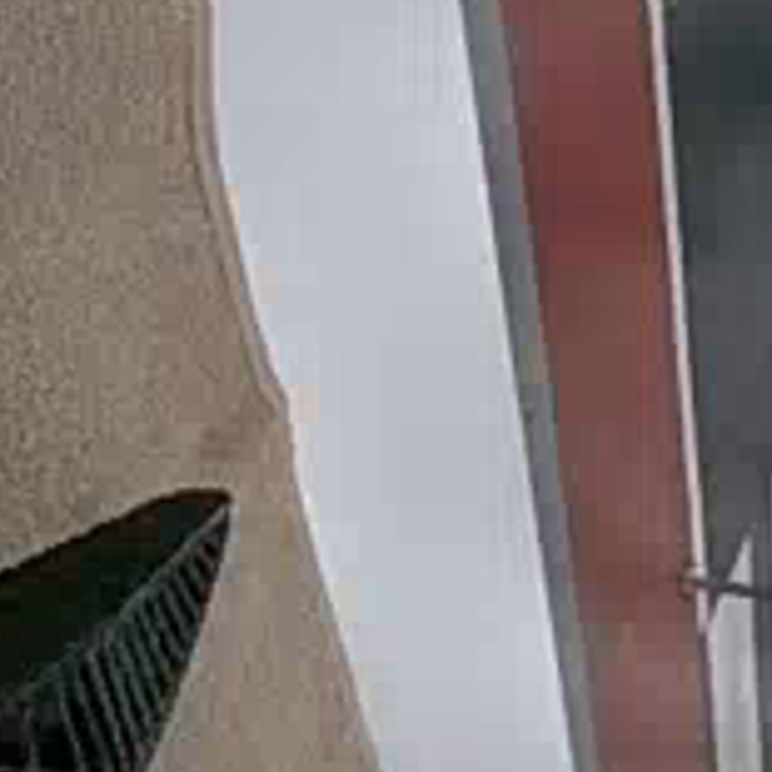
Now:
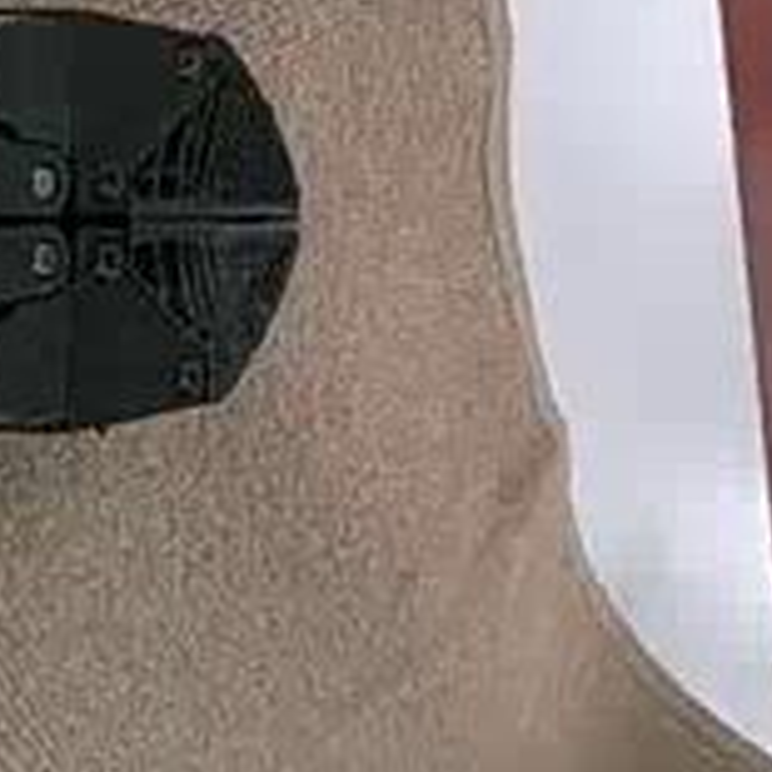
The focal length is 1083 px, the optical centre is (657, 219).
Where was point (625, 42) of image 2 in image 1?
[368, 125]
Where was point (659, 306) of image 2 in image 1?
[410, 373]
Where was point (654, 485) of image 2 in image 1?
[408, 548]
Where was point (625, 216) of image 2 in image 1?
[370, 286]
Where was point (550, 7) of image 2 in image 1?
[286, 89]
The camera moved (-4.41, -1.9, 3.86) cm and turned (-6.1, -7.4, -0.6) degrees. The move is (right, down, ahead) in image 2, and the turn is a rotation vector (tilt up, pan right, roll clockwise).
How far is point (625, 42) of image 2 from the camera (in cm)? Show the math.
In image 1: (368, 125)
Lens distortion: small
Corrected for the turn = (368, 125) rotated by (6.1, 7.4, 0.6) degrees = (512, 9)
Shift in x = 512 - 625 = -113 px
Pixels from centre = 512 - 657 = -145 px
Depth = (focal length * move right - pixels from centre * move ahead) / shift = (1083 * (-4.41) - (-145) * 3.86) / (-113) = (-4776.03 - (-559.7)) / (-113) = -4216.33 / (-113) = 37.3 cm
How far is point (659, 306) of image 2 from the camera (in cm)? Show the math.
In image 1: (410, 373)
Lens distortion: small
Corrected for the turn = (410, 373) rotated by (6.1, 7.4, 0.6) degrees = (554, 253)
Shift in x = 554 - 659 = -105 px
Pixels from centre = 554 - 657 = -103 px
Depth = (focal length * move right - pixels from centre * move ahead) / shift = (1083 * (-4.41) - (-103) * 3.86) / (-105) = (-4776.03 - (-397.58)) / (-105) = -4378.45 / (-105) = 41.7 cm
